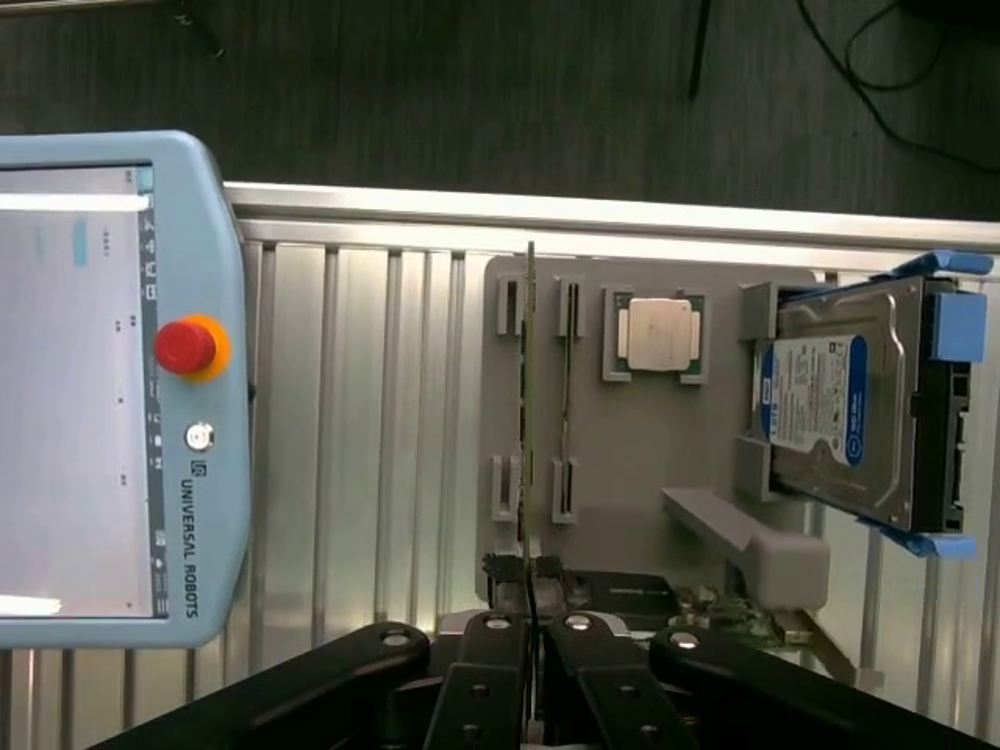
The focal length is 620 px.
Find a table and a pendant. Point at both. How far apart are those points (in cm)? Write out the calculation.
Table: at (360, 407), depth: about 39.0 cm
Pendant: at (196, 502), depth: about 34.6 cm
Offset across the image: about 9.8 cm
Depth offset = 39.0 - 34.6 = 4.4 cm
Distance = sqrt(offset across the image^2 + depth offset^2) = sqrt(9.8^2 + 4.4^2) = 10.7 cm
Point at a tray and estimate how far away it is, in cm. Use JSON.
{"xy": [625, 471], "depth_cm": 38.5}
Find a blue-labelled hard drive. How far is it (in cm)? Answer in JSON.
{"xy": [836, 407], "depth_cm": 28.7}
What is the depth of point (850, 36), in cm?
126.3
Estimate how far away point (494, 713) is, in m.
0.077
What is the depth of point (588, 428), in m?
0.383
